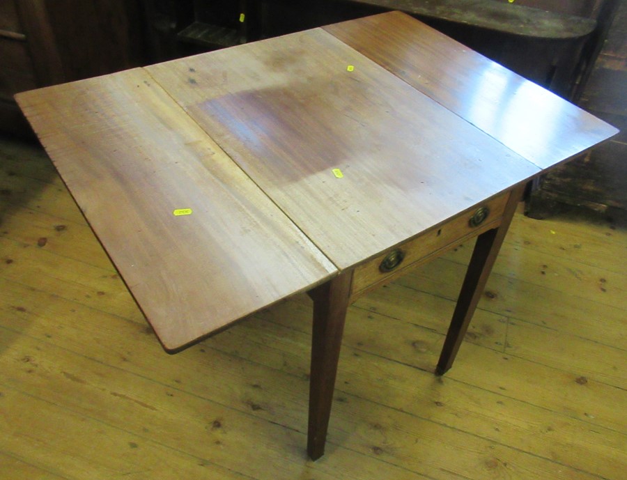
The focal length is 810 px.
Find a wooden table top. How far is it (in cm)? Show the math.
Location: (289, 159)
Edges: (76, 196), (615, 129)
Size in the image = √((615 - 76)² + (196 - 129)²) = 543 px
Actual size ≈ 104.8 cm
Distance from the camera = focal length · actual size / size in the image = 810 · 104.8 / 543 = 156.3 cm
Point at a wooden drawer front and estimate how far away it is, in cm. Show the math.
Location: (428, 245)
Edges: (351, 288), (507, 198)
Size in the image = √((507 - 351)² + (288 - 198)²) = 180 px
Actual size ≈ 34.7 cm
Distance from the camera = focal length · actual size / size in the image = 810 · 34.7 / 180 = 156.2 cm
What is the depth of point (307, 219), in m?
1.41
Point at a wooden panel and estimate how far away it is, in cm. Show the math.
Location: (343, 132)
Edges: (153, 65), (485, 199)
Size in the image = √((485 - 153)² + (199 - 65)²) = 358 px
Actual size ≈ 70.9 cm
Distance from the camera = focal length · actual size / size in the image = 810 · 70.9 / 358 = 160.4 cm
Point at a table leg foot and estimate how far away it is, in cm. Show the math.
Location: (476, 283)
Edges: (438, 375), (520, 187)
Size in the image = √((520 - 438)² + (375 - 187)²) = 205 px
Actual size ≈ 46.6 cm
Distance from the camera = focal length · actual size / size in the image = 810 · 46.6 / 205 = 184.1 cm
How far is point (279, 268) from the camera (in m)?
1.33
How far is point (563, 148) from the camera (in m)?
1.60
